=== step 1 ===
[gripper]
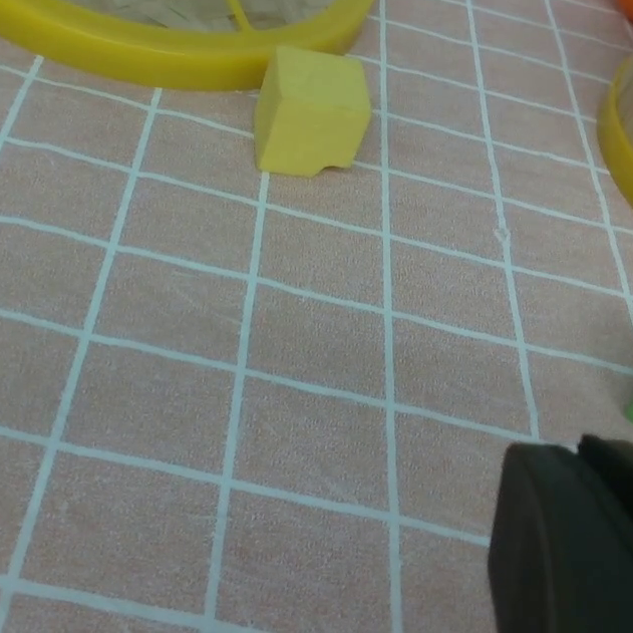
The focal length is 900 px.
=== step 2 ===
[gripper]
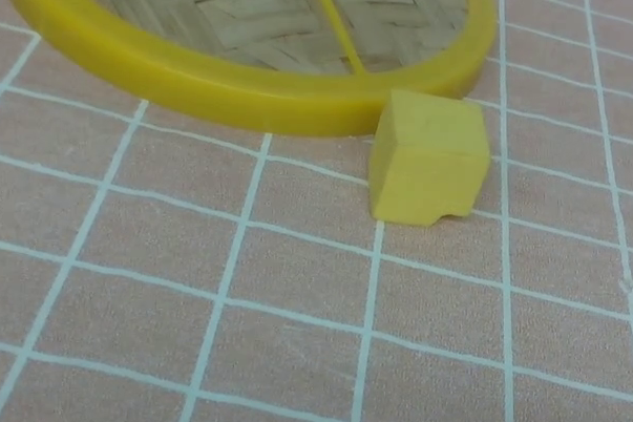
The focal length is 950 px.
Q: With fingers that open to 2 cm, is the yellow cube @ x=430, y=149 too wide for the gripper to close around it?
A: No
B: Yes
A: B
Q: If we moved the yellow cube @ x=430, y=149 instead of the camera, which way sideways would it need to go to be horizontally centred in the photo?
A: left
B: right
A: A
